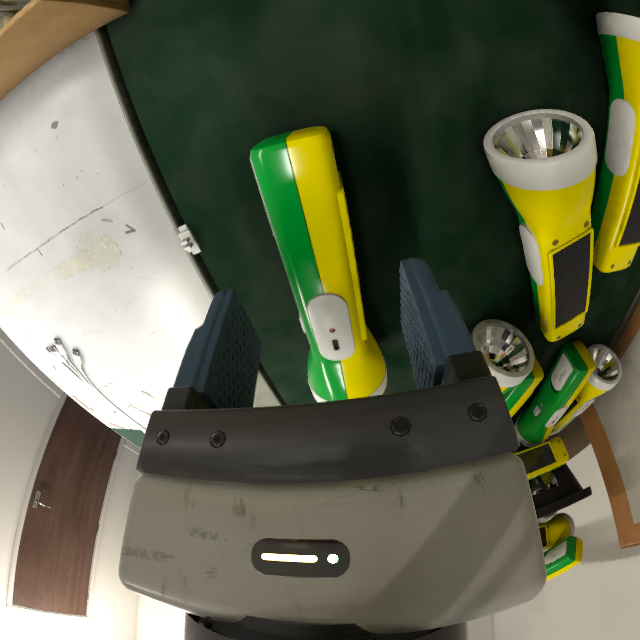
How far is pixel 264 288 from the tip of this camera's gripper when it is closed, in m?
0.076

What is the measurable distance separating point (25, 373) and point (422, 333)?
2.754m

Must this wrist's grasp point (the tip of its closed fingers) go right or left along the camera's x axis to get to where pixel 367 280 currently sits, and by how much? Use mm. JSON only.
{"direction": "right", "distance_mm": 30}

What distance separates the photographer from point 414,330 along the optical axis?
101 mm

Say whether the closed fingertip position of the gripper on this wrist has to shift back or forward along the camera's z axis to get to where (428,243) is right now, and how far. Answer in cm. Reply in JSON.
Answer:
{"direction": "forward", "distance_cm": 3.9}

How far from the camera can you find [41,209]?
0.135 m

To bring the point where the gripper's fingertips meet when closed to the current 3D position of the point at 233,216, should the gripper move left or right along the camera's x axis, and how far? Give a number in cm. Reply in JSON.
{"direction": "left", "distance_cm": 5.1}

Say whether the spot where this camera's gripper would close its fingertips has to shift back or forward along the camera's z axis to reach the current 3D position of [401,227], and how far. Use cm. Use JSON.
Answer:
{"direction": "forward", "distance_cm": 3.2}

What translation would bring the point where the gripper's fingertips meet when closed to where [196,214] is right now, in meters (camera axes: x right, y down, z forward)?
(-0.073, -0.056, 0.024)

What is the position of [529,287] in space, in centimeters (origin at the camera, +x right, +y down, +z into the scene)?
(16.5, -2.6, 19.2)

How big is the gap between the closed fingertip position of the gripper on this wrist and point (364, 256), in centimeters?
6.3

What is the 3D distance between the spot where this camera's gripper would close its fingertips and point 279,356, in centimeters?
12.6

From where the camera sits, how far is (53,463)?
1514mm

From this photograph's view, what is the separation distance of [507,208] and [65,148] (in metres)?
0.277

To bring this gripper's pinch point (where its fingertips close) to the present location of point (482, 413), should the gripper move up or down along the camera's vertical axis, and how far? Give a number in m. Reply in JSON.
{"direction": "down", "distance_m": 0.026}

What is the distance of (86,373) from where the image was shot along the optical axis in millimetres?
278

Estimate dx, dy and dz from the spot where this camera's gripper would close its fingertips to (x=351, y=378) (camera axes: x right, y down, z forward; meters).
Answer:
(0.018, 0.042, 0.048)

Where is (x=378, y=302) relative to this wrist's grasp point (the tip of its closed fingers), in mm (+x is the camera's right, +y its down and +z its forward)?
(40, -6, 73)

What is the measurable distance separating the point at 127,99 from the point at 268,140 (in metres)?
0.095

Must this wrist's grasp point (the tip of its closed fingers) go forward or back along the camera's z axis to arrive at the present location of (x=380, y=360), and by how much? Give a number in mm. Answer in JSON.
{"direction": "forward", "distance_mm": 63}
